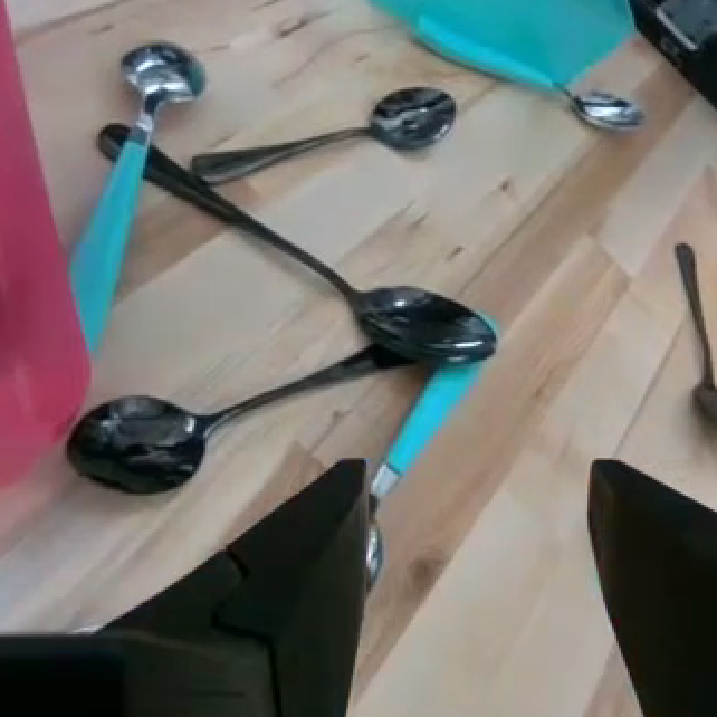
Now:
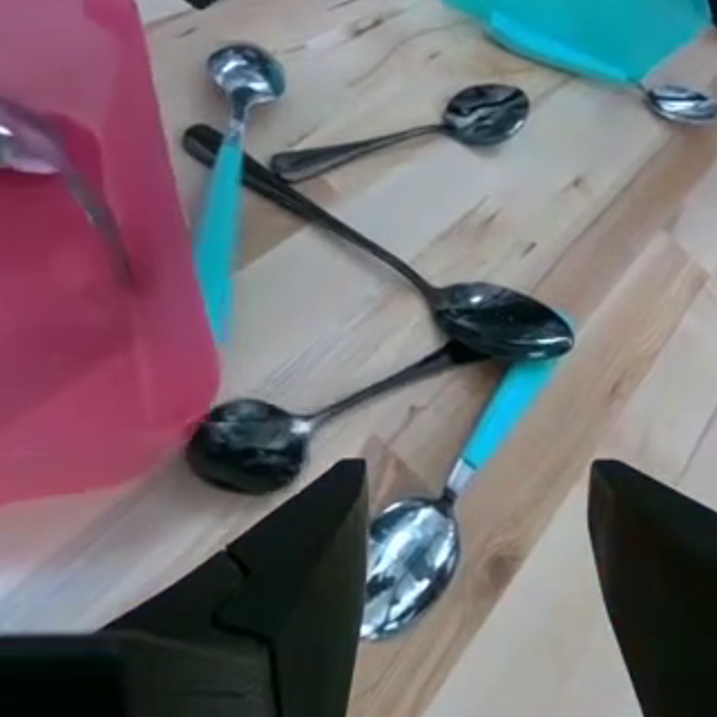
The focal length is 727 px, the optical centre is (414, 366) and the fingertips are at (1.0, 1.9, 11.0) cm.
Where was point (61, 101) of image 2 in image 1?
out of view
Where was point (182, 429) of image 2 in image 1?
[56, 427]
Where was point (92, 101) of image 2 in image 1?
out of view
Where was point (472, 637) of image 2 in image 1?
[396, 641]
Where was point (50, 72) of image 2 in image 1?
out of view
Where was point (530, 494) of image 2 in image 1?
[453, 498]
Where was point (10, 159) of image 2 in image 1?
out of view
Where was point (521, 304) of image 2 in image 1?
[446, 308]
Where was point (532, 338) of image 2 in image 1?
[453, 342]
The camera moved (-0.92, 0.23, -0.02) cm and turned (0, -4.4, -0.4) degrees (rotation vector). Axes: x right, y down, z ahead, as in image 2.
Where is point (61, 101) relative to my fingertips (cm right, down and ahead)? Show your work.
Match in image 1: out of view, so can't triangulate
Depth by eye ≈ 29.0 cm
Right of the camera ≈ -14.2 cm
Down from the camera ≈ -10.7 cm
Offset = (right, down, depth) − fingertips = (-14.2, -10.7, 29.0) − (1.0, 1.9, 11.0) = (-15.2, -12.6, 18.0) cm
Would the fingertips close on that exact spot? no
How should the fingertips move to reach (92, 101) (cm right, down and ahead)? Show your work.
Match in image 1: out of view, so can't triangulate
Depth by eye ≈ 28.8 cm
Right of the camera ≈ -12.9 cm
Down from the camera ≈ -10.6 cm
Offset = (right, down, depth) − fingertips = (-12.9, -10.6, 28.8) − (1.0, 1.9, 11.0) = (-13.9, -12.5, 17.8) cm
Would the fingertips close on that exact spot? no
